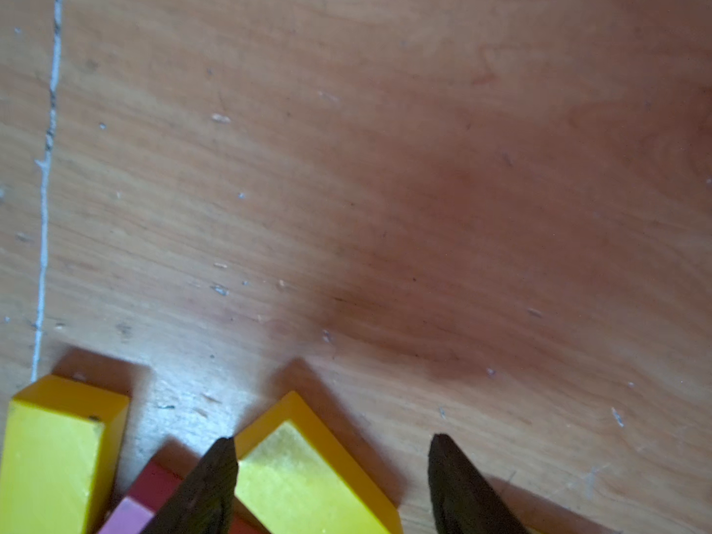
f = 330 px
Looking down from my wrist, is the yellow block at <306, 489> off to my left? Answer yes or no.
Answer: yes
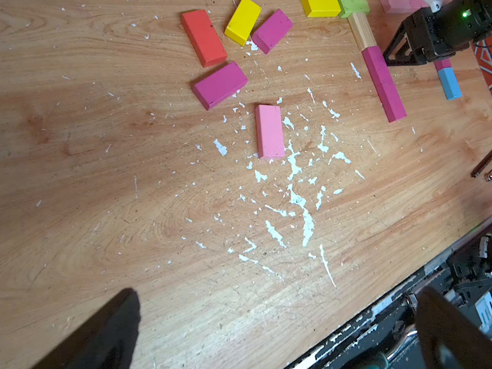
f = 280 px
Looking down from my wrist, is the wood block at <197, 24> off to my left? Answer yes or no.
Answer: yes
